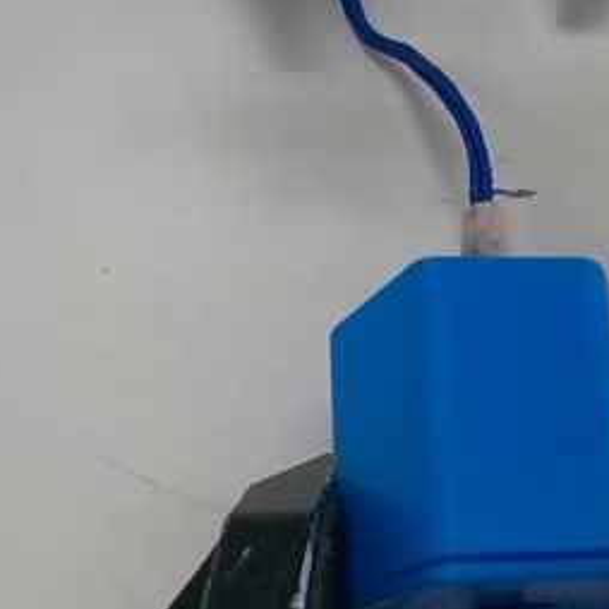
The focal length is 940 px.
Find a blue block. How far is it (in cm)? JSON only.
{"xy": [495, 463], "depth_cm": 7.8}
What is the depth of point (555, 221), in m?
0.120
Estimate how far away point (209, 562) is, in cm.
7.6
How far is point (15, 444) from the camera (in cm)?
10.6
